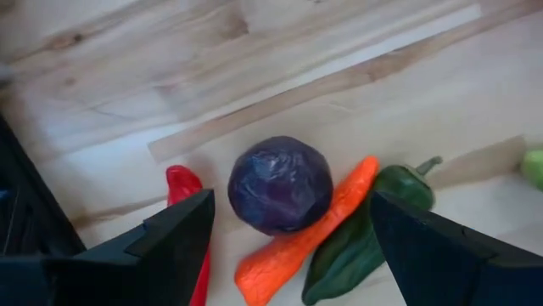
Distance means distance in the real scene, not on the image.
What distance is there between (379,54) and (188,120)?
0.140 metres

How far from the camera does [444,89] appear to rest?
19.5 centimetres

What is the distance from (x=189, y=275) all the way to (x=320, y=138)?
0.465ft

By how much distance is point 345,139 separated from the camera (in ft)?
0.662

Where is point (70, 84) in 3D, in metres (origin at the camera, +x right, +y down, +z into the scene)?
(-0.137, -0.048, 0.184)

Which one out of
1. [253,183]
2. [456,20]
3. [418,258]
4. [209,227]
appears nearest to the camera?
[418,258]

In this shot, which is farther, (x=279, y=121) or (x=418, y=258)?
(x=279, y=121)

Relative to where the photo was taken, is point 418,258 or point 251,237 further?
point 251,237

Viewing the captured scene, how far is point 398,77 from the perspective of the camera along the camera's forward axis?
7.56 inches

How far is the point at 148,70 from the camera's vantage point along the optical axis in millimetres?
184

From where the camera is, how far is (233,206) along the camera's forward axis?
17.6 cm

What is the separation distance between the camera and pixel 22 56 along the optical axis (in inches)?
7.01

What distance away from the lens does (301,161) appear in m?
0.158

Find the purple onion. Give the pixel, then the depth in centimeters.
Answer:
(280, 184), 15.9 centimeters

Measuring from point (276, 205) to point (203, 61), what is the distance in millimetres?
107

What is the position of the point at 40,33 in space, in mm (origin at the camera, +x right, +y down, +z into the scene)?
(-150, -79, 175)

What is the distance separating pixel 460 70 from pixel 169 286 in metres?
0.222

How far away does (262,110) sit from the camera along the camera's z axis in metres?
0.194
